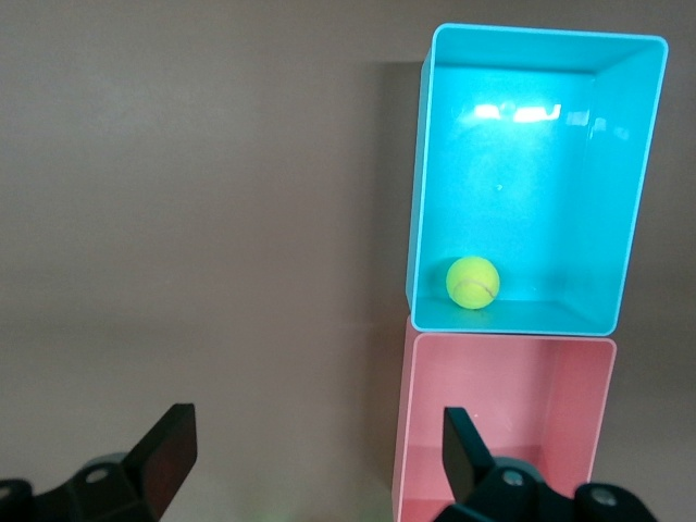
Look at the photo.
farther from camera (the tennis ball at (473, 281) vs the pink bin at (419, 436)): The pink bin
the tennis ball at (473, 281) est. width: 6.4 centimetres
